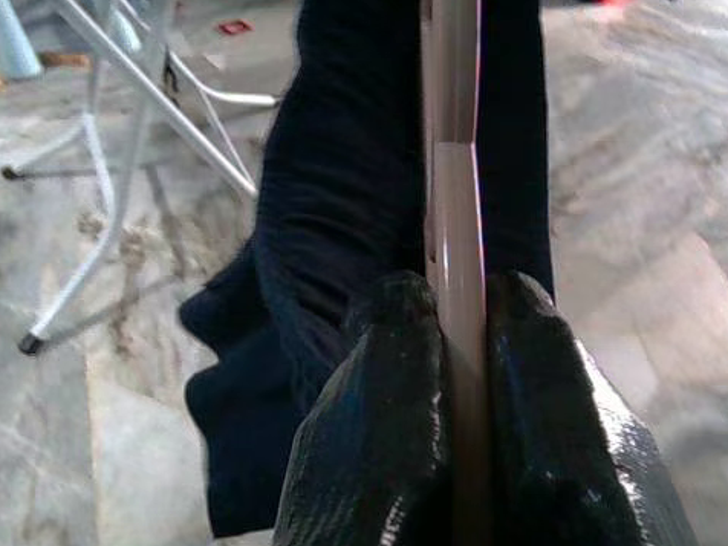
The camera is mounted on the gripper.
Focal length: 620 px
Is the spot at pixel [115, 285] more remote from the camera than the spot at pixel [98, 40]? Reply YES or NO. Answer: YES
Quick one: depth of the spot at pixel [138, 370]? Answer: 40.7 inches
Range to the spot at pixel [201, 233]? Answer: 49.5 inches
The spot at pixel [470, 234] vs the spot at pixel [698, 273]: is the first one nearer the camera? Reply YES or NO. Answer: YES
